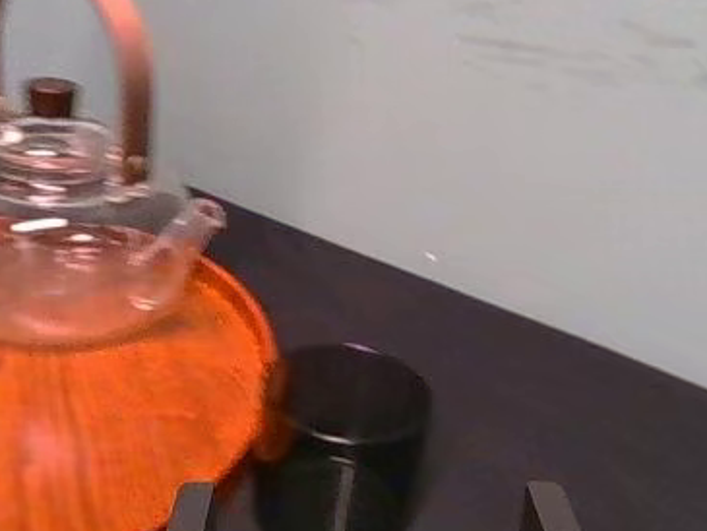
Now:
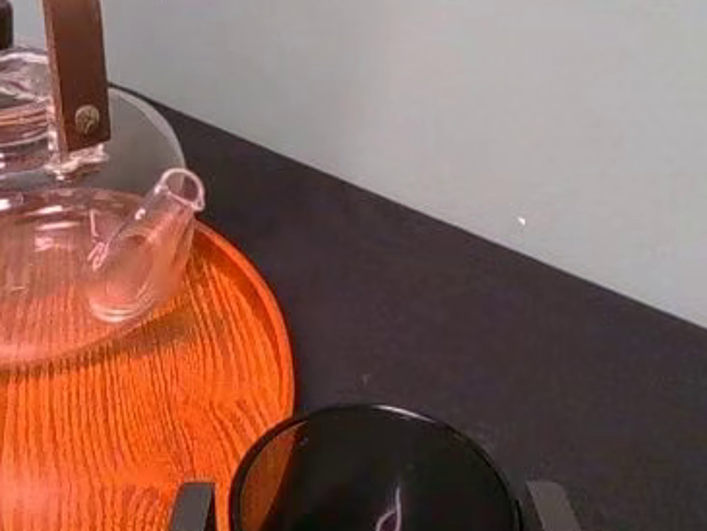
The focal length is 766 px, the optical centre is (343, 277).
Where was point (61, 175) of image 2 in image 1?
[114, 203]
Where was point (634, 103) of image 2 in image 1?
[509, 169]
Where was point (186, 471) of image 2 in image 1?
[202, 407]
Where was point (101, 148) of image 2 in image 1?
[139, 186]
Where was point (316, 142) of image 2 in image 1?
[271, 198]
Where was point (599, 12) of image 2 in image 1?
[484, 105]
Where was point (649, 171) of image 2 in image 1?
[521, 218]
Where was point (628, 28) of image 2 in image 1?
[503, 117]
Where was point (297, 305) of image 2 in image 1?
[266, 311]
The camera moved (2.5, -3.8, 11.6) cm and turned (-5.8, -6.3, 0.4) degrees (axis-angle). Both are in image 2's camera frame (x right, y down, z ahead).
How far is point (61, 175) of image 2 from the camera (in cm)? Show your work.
Match in image 1: (114, 203)
Lens distortion: small
Without the rotation = (114, 203) rotated by (5.8, 6.3, -0.4) degrees = (200, 128)
Shift in x = 200 - 61 = 139 px
Pixels from centre = 200 - 343 = -143 px
Depth = (focal length * move right - pixels from centre * move ahead) / shift = (766 * 2.5 - (-143) * 11.6) / 139 = (1915 - (-1658.8)) / 139 = 3573.8 / 139 = 25.7 cm
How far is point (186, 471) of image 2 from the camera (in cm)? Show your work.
Match in image 1: (202, 407)
Lens distortion: small
Without the rotation = (202, 407) rotated by (5.8, 6.3, -0.4) degrees = (290, 328)
Shift in y = 328 - 471 = -143 px
Pixels from centre = 328 - 277 = 51 px
Depth = (focal length * move down - pixels from centre * move ahead) / shift = (766 * (-3.8) - 51 * 11.6) / (-143) = (-2910.8 - 591.6) / (-143) = -3502.4 / (-143) = 24.5 cm
